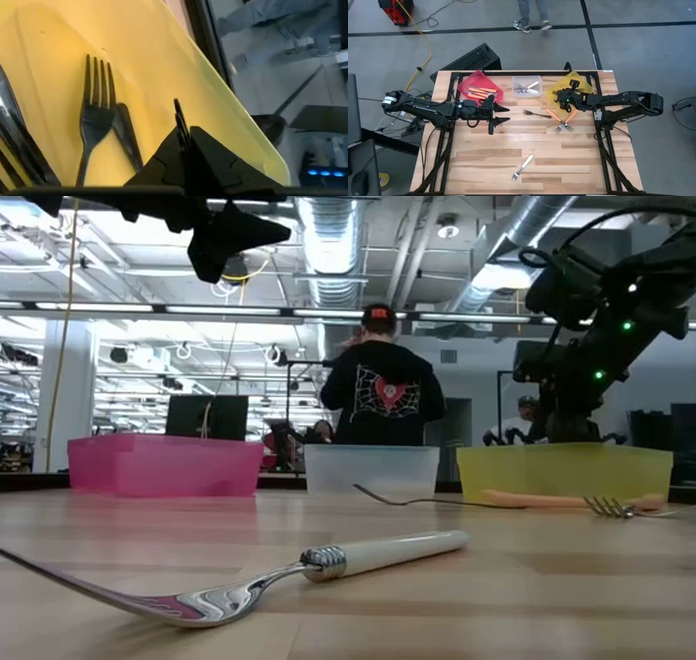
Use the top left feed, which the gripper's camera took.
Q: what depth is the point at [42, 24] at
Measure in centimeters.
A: The depth is 15.0 centimeters.
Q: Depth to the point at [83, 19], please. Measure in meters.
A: Its depth is about 0.167 meters.
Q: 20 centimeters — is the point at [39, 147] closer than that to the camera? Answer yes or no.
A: Yes.
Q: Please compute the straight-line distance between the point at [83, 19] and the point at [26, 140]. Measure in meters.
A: Just about 0.086 meters.
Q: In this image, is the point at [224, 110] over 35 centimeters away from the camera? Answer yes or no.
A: No.
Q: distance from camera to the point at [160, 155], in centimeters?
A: It's 7.6 centimeters away.
